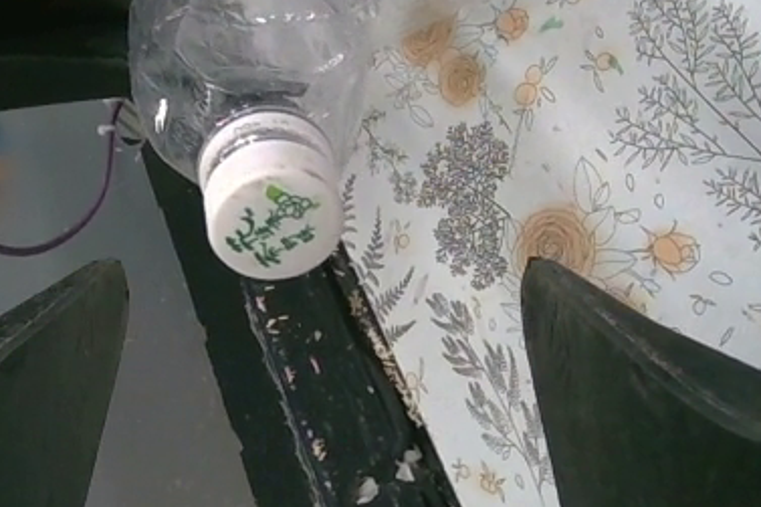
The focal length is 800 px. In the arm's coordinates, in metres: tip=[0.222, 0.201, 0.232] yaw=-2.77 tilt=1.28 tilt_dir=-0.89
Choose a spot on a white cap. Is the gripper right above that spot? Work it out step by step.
White cap: at (271, 174)
Spot straight below the gripper: (746, 336)
Gap right in the picture ≈ -0.012 m
Gap up in the picture ≈ 0.021 m
Picture right, in the arm's axes = (cos(yaw), sin(yaw)) = (cos(-2.77), sin(-2.77)) = (-0.932, -0.363)
Picture up, in the arm's axes = (-sin(yaw), cos(yaw)) = (0.363, -0.932)
Move = gap right × picture right + gap up × picture up = -0.012 × (-0.932, -0.363) + 0.021 × (0.363, -0.932) = (0.019, -0.015) m
Goal = tip + move = (0.222, 0.201) + (0.019, -0.015) = (0.241, 0.186) m
Distance to move = √(0.019² + (-0.015)²) = 0.024 m
Lined up (within 0.02 m)? 0.024 ≥ 0.02, so no
